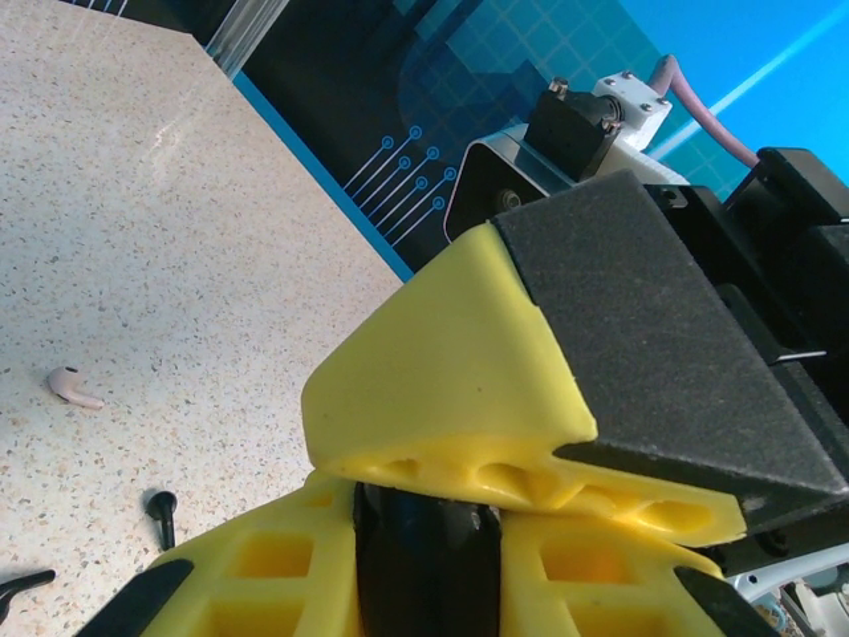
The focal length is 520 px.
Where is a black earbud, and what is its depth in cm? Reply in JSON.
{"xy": [163, 510], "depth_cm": 28.8}
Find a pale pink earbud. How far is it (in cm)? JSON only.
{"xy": [73, 385], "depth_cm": 29.1}
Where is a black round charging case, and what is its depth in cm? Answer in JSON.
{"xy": [427, 564], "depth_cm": 6.8}
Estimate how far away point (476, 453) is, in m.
0.061
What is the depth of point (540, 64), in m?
0.630
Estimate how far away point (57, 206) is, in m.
0.367
